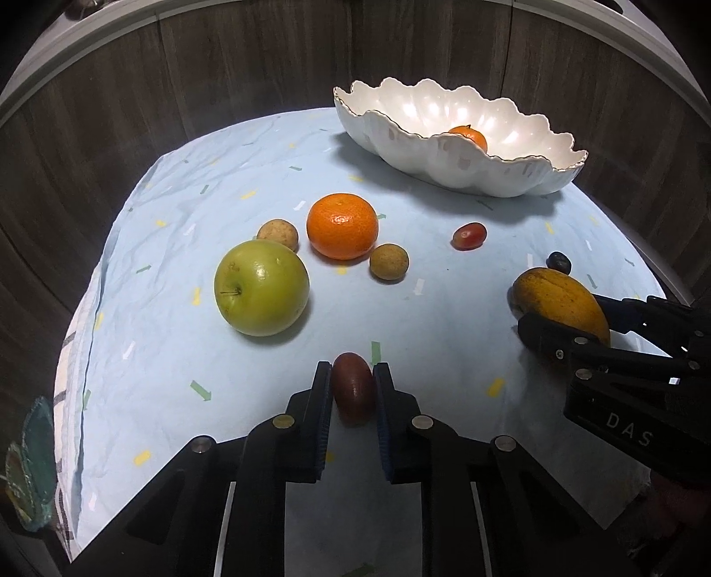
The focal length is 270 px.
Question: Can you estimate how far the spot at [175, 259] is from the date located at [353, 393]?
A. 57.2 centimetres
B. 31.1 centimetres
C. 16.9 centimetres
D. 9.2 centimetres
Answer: C

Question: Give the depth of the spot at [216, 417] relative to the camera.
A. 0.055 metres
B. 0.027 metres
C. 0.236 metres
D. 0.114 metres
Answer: D

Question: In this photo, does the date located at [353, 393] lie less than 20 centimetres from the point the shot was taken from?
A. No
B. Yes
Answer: B

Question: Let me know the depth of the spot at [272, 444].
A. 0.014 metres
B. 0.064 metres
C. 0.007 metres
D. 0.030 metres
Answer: B

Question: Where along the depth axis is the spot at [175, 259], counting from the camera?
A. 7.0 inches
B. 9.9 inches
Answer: A

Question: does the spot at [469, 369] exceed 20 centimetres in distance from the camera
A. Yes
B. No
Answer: B

